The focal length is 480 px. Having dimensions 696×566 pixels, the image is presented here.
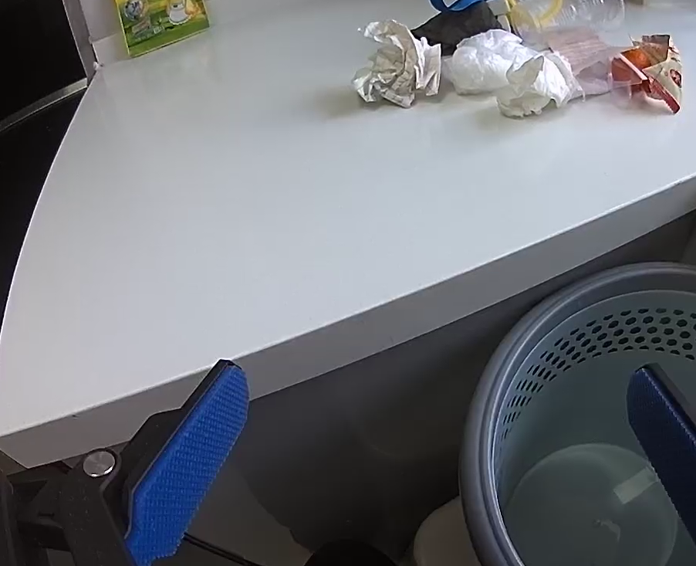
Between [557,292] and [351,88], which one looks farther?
[351,88]

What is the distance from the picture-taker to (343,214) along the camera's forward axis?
263 millimetres

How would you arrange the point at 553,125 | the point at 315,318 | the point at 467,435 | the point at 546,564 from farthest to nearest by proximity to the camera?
the point at 546,564
the point at 553,125
the point at 467,435
the point at 315,318

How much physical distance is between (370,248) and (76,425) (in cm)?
18.2

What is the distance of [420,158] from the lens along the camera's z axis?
0.29 meters

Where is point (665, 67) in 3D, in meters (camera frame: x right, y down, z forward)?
(0.233, -0.160, 0.268)

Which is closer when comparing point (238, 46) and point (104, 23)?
point (238, 46)

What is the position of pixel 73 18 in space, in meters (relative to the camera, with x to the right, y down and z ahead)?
(-0.392, -0.331, 0.488)

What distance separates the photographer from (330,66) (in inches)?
16.15

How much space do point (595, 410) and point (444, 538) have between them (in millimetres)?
204

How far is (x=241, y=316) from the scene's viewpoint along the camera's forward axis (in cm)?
22.5

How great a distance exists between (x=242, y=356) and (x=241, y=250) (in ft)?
0.23

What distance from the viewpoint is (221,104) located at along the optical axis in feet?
1.28

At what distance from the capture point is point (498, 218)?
0.24m

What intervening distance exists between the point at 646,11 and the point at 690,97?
0.28 meters

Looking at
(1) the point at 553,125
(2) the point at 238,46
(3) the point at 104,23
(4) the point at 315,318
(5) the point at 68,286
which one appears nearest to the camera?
(4) the point at 315,318

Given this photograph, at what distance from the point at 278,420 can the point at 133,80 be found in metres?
0.45

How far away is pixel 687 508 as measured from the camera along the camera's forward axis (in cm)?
6.7

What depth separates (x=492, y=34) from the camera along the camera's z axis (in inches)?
12.66

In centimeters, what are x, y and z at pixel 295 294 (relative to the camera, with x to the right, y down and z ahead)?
(-2.6, 0.6, 22.9)

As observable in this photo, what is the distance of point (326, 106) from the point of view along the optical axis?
1.163ft

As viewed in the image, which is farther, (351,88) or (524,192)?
(351,88)

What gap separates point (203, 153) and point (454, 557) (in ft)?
1.44
